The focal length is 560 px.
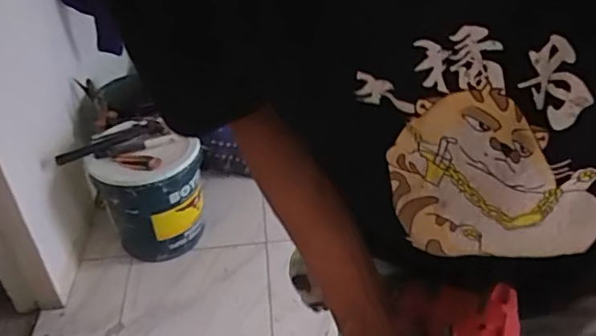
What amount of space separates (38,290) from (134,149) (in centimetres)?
45.2

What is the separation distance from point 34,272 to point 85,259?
30.8cm

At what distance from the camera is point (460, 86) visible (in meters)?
0.308

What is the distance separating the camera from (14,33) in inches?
55.21

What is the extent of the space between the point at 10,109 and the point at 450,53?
1.282 metres

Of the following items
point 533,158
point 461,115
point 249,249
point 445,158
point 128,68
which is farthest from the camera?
point 128,68

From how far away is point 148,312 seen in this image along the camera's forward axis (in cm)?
153.7

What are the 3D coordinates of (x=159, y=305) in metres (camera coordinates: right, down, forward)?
(-0.384, 0.382, 1.557)

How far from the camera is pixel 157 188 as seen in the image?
4.863 ft

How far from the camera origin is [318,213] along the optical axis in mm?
499

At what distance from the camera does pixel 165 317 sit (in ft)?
4.984

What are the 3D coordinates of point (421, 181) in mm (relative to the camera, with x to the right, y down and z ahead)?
(87, 9, 395)

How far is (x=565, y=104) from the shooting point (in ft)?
0.871

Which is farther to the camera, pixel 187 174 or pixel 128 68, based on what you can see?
pixel 128 68

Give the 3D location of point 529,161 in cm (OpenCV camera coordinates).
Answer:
(12.3, -0.4, 29.9)

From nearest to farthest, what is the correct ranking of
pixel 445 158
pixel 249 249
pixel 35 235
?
pixel 445 158
pixel 35 235
pixel 249 249

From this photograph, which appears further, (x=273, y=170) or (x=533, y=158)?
(x=273, y=170)

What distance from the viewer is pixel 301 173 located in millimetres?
492

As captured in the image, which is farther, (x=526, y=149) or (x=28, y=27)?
(x=28, y=27)

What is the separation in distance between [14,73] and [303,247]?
1.166 meters

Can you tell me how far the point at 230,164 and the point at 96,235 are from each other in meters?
0.491

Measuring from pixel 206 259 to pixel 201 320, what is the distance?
229mm

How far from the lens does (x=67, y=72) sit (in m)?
1.709
